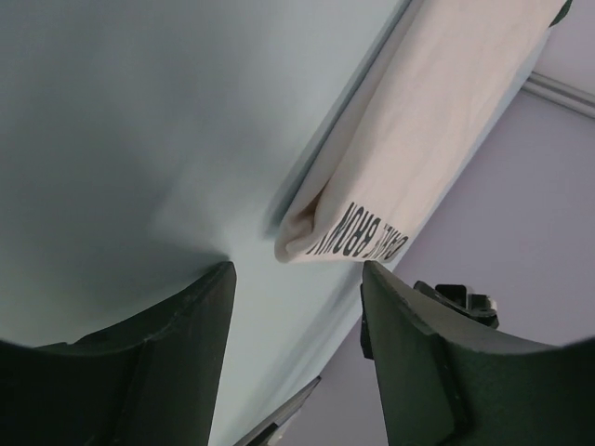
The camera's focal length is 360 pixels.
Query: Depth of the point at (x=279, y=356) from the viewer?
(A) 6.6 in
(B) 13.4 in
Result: (B) 13.4 in
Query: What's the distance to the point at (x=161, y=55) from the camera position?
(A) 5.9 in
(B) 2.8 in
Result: (B) 2.8 in
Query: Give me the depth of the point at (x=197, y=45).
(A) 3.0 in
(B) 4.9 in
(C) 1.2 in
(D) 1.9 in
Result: (A) 3.0 in
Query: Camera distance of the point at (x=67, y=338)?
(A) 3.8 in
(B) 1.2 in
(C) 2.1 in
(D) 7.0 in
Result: (A) 3.8 in
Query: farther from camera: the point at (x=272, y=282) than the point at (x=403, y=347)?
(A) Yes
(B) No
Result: (A) Yes
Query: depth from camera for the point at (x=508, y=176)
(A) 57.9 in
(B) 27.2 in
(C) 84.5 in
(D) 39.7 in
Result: (B) 27.2 in
